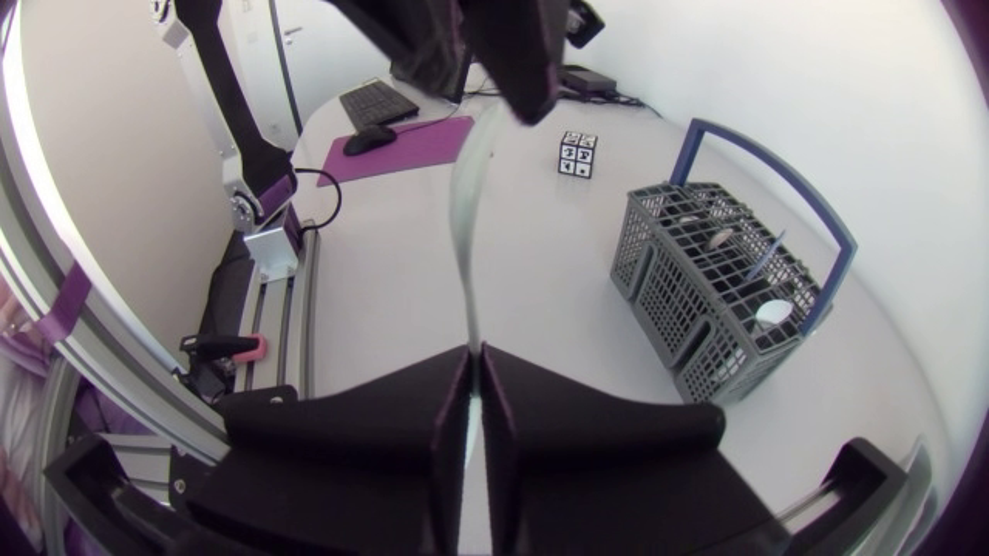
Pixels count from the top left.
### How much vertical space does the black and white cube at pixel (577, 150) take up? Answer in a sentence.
The black and white cube at pixel (577, 150) stands 6.2 cm high.

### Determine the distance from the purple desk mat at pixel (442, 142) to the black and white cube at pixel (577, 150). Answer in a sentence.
The straight-line distance between the purple desk mat at pixel (442, 142) and the black and white cube at pixel (577, 150) is 29.2 cm.

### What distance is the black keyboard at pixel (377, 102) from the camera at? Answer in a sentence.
The distance between the lens and the black keyboard at pixel (377, 102) is 92.7 cm.

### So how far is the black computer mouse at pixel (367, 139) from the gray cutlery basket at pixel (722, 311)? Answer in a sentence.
Taking depth into account, the black computer mouse at pixel (367, 139) and the gray cutlery basket at pixel (722, 311) are 70.9 cm apart.

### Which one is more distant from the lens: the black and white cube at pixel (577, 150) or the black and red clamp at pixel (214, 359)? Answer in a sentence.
Between the black and white cube at pixel (577, 150) and the black and red clamp at pixel (214, 359), the more distant from the lens is the black and white cube.

